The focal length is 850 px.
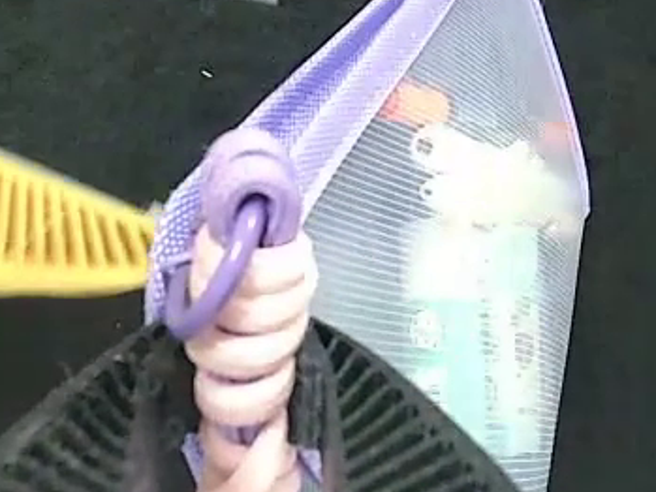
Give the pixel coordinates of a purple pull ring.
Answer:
(228,230)

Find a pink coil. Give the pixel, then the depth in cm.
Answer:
(249,361), 11.5 cm

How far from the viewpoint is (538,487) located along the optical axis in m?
0.319

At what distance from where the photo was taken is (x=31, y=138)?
296 mm

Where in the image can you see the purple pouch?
(455,138)

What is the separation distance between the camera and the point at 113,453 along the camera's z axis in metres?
0.101

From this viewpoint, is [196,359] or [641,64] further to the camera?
[641,64]

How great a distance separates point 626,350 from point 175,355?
0.828ft

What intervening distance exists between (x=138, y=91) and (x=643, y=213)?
199 millimetres

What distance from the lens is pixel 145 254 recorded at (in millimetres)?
158

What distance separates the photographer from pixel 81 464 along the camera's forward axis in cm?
9.7

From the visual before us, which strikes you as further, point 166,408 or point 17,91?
point 17,91

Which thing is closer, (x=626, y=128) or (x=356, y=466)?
(x=356, y=466)

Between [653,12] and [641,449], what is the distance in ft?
0.563

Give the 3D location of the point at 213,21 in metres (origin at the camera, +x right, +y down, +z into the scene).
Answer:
(-0.043, -0.084, 0.312)

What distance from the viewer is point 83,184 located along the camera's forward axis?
299 mm

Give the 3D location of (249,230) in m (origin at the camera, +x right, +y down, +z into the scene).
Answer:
(-0.010, -0.002, 0.110)

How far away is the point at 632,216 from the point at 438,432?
0.257 metres

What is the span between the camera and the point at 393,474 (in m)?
0.098

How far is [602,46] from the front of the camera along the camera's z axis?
1.118 ft
